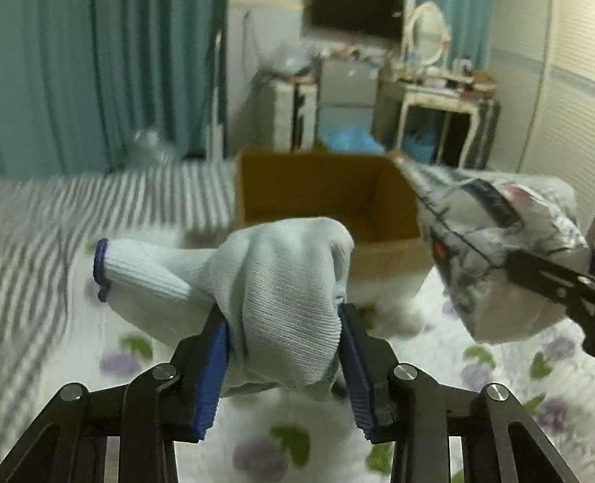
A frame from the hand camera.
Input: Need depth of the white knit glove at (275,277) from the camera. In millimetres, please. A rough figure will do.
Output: 104 mm.
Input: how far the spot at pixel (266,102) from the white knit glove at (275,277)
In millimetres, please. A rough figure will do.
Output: 1951 mm.
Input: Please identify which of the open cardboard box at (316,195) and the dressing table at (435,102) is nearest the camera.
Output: The open cardboard box.
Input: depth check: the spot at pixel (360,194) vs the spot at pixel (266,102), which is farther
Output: The spot at pixel (266,102).
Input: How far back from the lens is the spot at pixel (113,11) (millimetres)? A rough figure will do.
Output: 1391 mm.
